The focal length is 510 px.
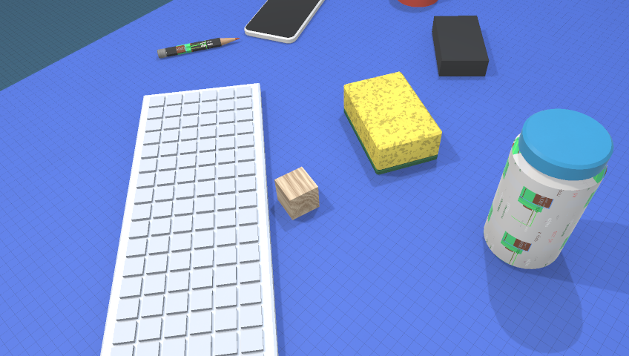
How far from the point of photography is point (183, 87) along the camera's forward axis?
23.48 inches

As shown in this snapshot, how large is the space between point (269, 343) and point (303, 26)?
0.42 m

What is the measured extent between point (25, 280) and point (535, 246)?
418 millimetres

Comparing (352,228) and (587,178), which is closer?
(587,178)

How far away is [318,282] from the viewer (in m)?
0.42

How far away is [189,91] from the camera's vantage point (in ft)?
1.86

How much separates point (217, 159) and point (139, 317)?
0.17 m

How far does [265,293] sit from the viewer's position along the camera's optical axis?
40.0 centimetres

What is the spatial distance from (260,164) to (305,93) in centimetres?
12.7

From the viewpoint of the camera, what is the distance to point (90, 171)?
515 mm

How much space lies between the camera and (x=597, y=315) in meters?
0.39

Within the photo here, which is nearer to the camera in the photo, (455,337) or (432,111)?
(455,337)

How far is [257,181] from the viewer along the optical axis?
477 mm

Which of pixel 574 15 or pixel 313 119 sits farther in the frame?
pixel 574 15

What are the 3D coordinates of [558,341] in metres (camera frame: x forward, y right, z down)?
(0.378, 0.181, 0.121)

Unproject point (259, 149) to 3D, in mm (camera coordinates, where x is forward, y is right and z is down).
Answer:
(504, -55, -28)

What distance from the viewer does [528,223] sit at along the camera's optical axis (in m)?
0.37

